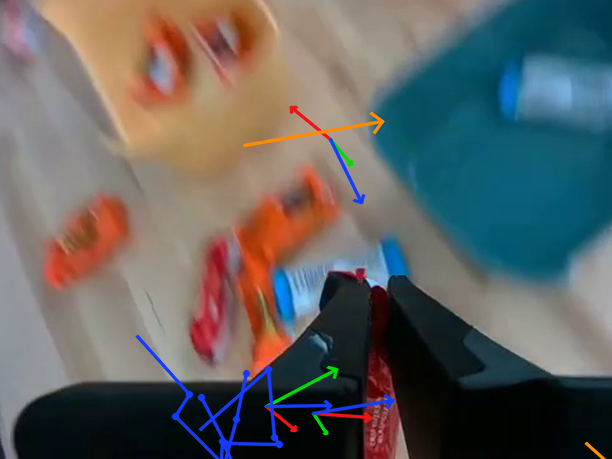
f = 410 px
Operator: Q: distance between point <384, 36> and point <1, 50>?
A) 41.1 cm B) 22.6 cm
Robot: A) 41.1 cm
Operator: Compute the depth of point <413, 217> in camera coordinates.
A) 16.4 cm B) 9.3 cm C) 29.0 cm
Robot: C) 29.0 cm
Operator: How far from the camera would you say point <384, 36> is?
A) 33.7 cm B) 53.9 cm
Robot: A) 33.7 cm
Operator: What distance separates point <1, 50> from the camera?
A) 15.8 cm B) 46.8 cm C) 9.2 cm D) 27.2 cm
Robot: B) 46.8 cm
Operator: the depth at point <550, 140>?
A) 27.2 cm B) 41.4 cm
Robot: A) 27.2 cm
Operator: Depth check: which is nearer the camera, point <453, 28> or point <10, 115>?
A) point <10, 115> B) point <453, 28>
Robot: B) point <453, 28>
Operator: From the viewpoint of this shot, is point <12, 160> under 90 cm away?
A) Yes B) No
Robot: A) Yes
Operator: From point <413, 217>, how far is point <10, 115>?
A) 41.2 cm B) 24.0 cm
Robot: A) 41.2 cm
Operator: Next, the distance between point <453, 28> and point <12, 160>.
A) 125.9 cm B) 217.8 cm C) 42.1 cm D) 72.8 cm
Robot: C) 42.1 cm
